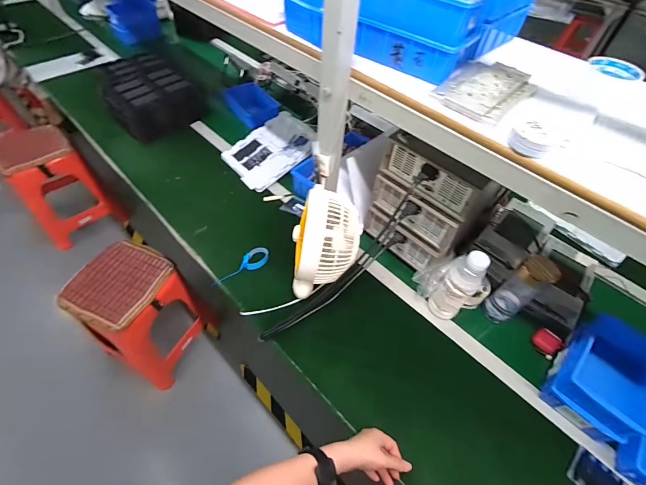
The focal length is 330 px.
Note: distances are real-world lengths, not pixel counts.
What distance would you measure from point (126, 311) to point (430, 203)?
38.76 inches

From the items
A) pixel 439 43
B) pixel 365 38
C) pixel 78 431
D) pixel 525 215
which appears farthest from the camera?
pixel 78 431

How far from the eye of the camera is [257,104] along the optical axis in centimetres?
131.5

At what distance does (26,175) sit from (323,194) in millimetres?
1532

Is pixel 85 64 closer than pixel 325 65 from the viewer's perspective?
No

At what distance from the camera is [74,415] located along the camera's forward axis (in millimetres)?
1595

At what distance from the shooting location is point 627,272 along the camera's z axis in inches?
39.44

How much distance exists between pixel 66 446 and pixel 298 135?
1852 mm

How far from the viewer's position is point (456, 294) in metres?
0.716

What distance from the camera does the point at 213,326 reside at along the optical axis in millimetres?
1521

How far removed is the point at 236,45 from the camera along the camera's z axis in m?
1.718

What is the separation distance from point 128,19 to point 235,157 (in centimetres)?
119.8

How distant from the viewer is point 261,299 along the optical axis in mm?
1036

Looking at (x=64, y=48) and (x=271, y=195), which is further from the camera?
(x=64, y=48)

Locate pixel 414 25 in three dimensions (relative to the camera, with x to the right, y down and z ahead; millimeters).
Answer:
(150, -357, 538)

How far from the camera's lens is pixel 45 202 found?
5.115 feet

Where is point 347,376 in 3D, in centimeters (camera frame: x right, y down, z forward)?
(5.2, 28.9, 70.3)

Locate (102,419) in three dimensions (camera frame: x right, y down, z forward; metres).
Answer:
(-1.100, 0.880, 1.624)

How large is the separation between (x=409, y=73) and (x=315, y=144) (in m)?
0.233

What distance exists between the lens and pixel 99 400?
1.605m

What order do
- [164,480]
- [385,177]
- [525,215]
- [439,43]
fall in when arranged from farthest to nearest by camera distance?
[164,480] > [525,215] > [385,177] > [439,43]

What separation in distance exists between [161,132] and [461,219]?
1.033m

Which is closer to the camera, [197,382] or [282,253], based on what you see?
[282,253]
